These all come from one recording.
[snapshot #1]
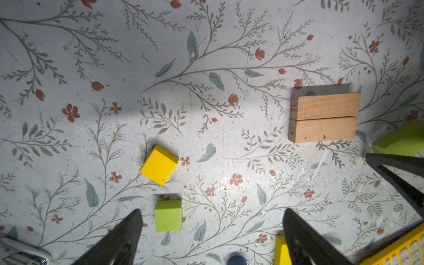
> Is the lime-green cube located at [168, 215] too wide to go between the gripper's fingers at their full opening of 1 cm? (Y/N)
Y
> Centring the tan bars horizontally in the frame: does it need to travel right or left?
Left
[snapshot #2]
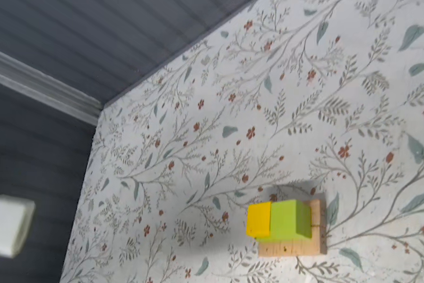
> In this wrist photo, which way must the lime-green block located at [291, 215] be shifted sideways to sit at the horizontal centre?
Left
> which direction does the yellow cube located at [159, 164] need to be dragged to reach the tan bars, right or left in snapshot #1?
Right
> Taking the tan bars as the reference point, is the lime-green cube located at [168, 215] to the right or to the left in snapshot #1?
Left
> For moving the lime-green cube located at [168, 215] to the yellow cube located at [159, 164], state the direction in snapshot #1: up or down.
Up
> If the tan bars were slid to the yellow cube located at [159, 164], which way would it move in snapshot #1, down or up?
Down
